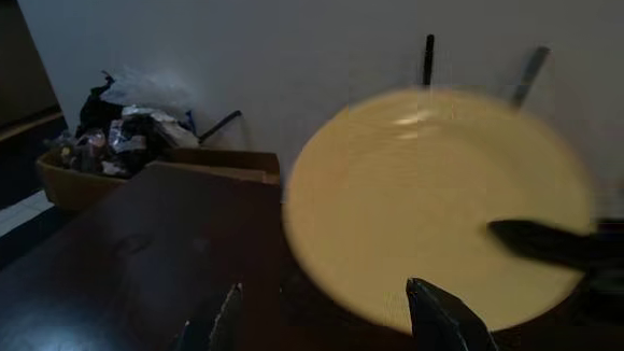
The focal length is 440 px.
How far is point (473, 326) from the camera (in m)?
0.08
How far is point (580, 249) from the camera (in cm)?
26.4
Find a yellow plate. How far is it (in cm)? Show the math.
Pixel: (437, 201)
Edge pixels: (283, 211), (595, 211)
Apparent size = 595 − 283 = 312 px
Real size ≈ 20.4 cm
Distance from the camera = focal length × real size / apparent size = 440 × 20.4 / 312 = 28.8 cm
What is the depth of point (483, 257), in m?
0.29
